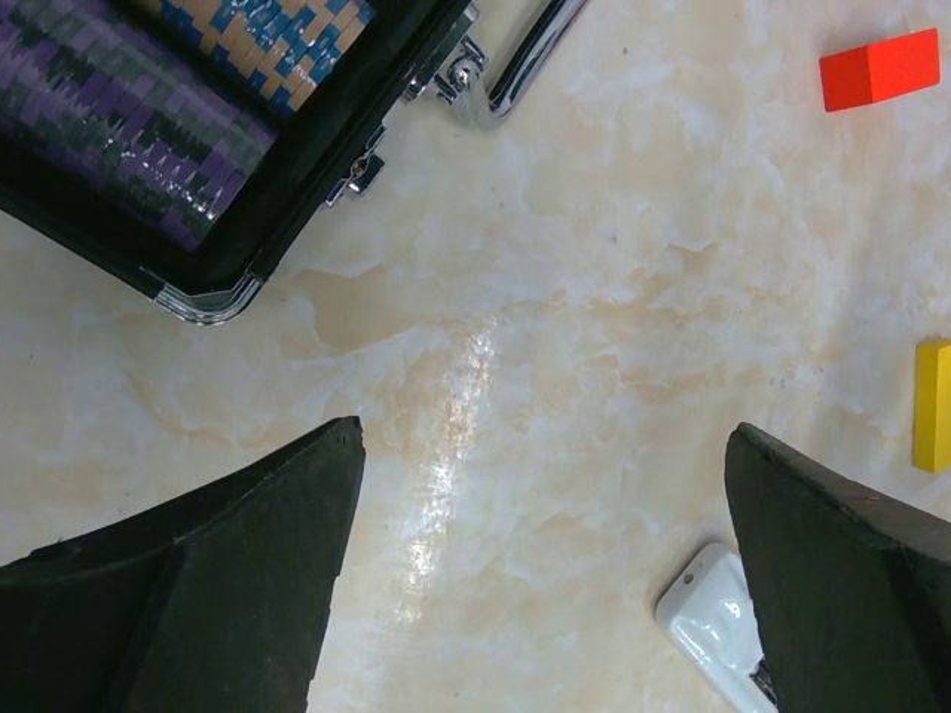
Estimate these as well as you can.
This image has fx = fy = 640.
Question: Looking at the image, is the yellow block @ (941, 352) situated on the gripper's left or right?
Answer: Right

Question: Along the approach direction, how far must the gripper still advance to reach the yellow block?
Answer: 15.1cm

